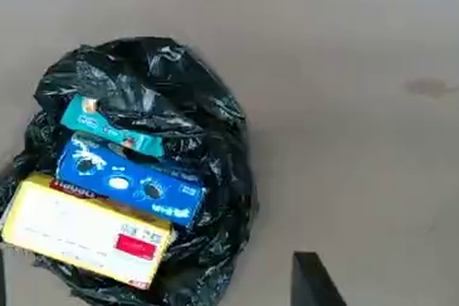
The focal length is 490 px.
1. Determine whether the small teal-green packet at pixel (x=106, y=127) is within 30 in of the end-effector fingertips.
Yes.
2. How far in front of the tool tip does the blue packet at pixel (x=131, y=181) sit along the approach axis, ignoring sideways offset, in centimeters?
42.4 cm.
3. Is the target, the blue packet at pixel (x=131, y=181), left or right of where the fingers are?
Left.
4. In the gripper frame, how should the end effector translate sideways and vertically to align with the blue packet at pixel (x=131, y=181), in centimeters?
5.4 cm left, 10.1 cm down.
